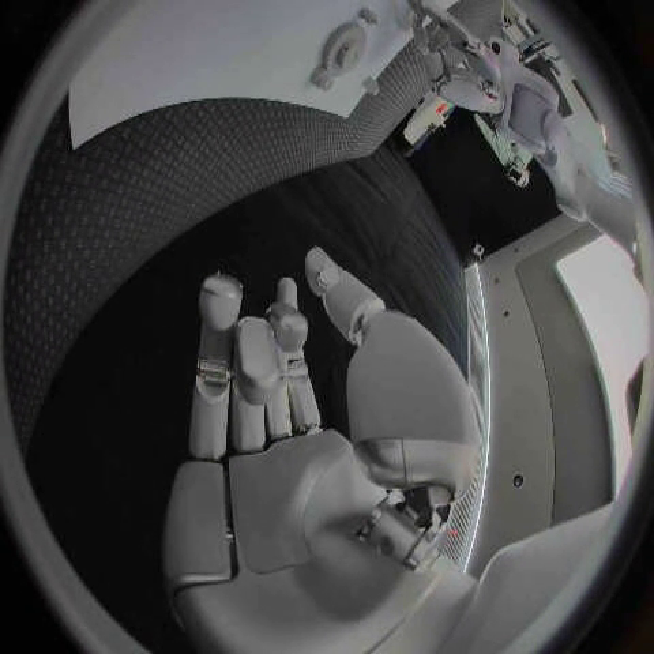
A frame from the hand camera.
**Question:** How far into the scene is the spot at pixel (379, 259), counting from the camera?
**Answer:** About 1190 millimetres.

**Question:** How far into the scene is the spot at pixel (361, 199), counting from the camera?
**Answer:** About 1241 millimetres.

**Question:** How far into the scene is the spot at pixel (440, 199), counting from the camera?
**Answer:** About 2052 millimetres.

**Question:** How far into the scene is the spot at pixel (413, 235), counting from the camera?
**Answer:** About 1543 millimetres.

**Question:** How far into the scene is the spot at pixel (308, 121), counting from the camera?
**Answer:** About 212 millimetres.

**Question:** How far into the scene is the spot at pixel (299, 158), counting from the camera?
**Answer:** About 289 millimetres.

